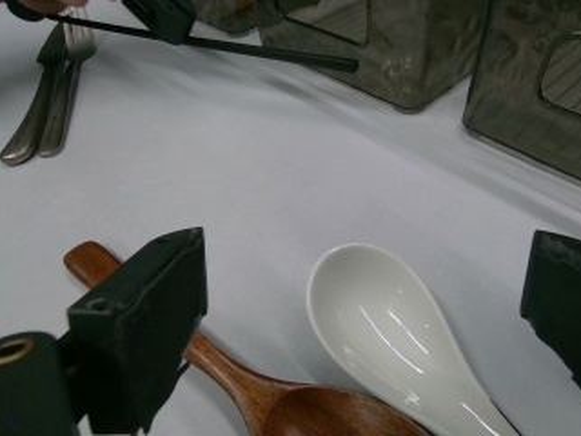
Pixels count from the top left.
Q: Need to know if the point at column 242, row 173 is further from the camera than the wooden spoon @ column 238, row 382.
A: yep
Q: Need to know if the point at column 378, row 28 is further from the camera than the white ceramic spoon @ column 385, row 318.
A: yep
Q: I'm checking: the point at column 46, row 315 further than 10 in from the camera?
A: nope
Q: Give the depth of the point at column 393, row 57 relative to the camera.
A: 21.0 cm
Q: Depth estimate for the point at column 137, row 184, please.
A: 21.8 cm
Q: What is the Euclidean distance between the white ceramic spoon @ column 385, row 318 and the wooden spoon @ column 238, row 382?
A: 5.2 cm
